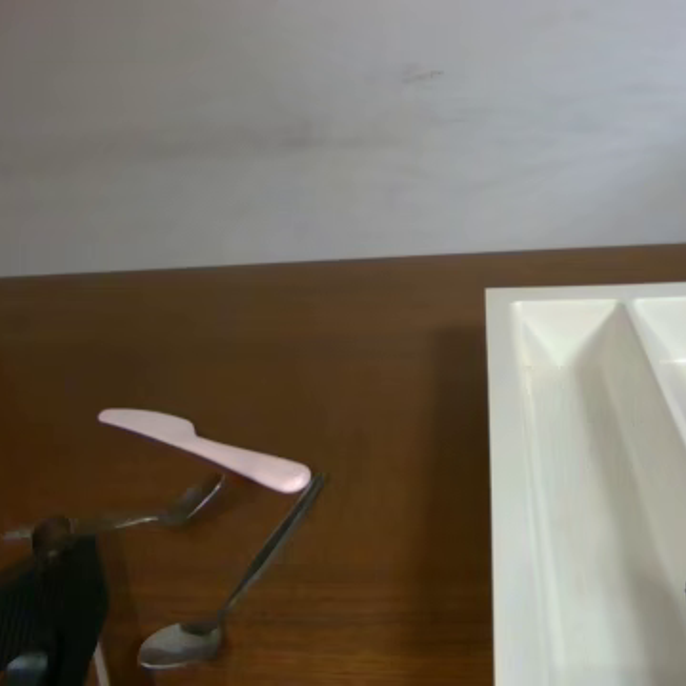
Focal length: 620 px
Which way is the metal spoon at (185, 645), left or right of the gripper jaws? left
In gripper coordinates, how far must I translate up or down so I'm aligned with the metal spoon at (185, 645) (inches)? down: 6.4 in
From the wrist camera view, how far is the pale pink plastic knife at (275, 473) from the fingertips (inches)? 11.0 in
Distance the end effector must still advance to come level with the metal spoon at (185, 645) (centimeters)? 11.1 cm
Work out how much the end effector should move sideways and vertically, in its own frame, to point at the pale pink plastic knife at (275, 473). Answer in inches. left: 2.9 in; down: 6.1 in
